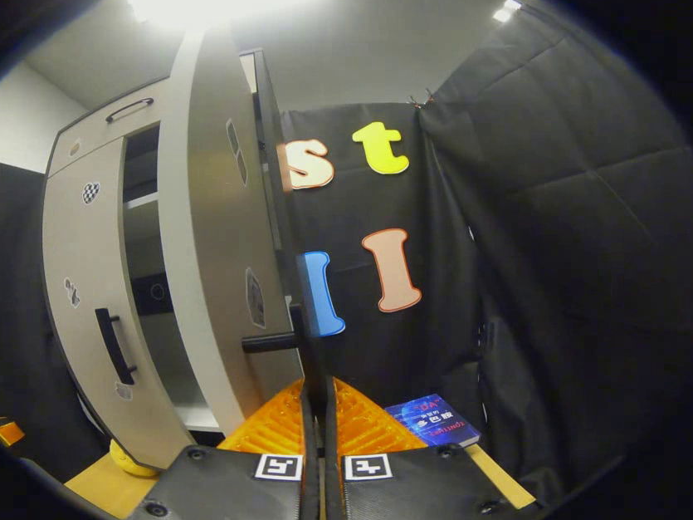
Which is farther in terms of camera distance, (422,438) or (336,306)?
(336,306)

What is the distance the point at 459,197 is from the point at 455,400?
0.904 meters

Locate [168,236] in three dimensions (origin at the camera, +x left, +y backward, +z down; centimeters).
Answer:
(6.3, -7.9, -1.0)

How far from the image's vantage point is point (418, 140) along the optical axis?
101.0 centimetres

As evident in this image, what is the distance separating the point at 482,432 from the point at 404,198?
1.121 m

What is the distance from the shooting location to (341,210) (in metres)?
0.905

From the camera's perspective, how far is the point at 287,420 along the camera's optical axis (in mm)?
86

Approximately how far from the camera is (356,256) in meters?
0.897

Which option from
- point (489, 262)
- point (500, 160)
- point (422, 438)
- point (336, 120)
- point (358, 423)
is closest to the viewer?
point (358, 423)

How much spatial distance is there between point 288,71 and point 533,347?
1649 millimetres

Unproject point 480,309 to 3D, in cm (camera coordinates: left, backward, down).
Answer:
(-50.8, -89.2, 20.3)

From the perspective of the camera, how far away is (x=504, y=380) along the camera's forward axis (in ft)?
2.435

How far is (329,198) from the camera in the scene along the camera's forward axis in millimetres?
902

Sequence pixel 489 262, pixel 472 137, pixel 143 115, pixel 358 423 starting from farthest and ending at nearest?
pixel 489 262
pixel 472 137
pixel 143 115
pixel 358 423

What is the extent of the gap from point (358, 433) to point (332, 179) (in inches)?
36.47

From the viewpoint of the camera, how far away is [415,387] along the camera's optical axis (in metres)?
0.910

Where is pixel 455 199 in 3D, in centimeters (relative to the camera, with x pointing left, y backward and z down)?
(-41.9, -93.5, -26.1)

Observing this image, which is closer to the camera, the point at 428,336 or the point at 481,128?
the point at 481,128

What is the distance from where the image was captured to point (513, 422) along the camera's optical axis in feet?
2.081

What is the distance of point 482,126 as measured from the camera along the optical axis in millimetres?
662

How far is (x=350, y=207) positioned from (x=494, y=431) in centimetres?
113.3

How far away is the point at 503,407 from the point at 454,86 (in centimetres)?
133.0

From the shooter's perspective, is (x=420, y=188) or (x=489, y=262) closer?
(x=489, y=262)
